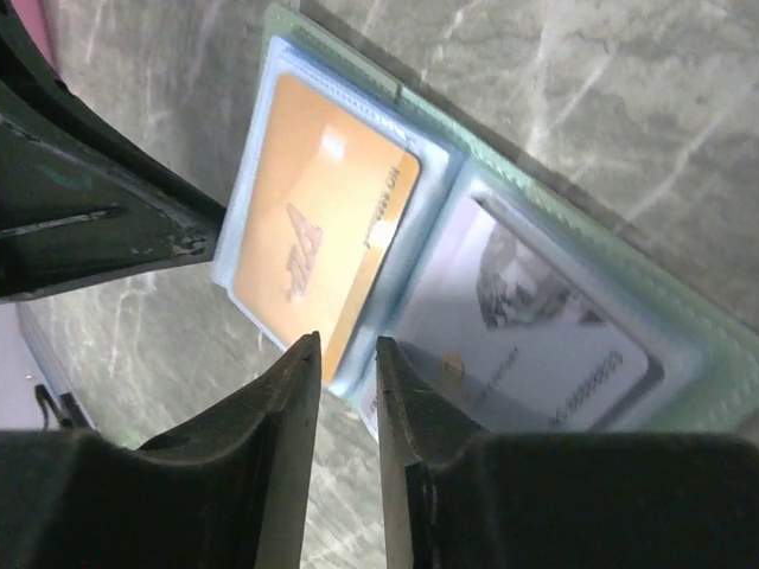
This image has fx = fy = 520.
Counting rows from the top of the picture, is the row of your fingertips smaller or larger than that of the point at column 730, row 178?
Larger
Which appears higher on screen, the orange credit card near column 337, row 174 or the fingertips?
The orange credit card near column 337, row 174
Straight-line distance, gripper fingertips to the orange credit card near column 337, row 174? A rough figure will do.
Around 2in
